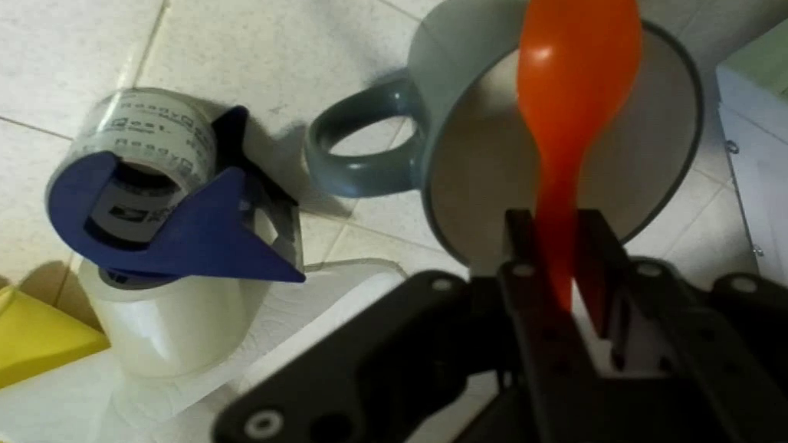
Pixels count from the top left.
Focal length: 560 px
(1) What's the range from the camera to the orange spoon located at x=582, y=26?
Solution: 13.7 cm
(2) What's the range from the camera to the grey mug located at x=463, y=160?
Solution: 17.2 cm
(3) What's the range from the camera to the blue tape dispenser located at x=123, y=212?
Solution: 21.7 cm
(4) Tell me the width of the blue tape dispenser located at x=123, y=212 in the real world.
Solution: 9.2 cm
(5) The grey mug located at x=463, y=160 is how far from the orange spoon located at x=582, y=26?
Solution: 5.4 cm
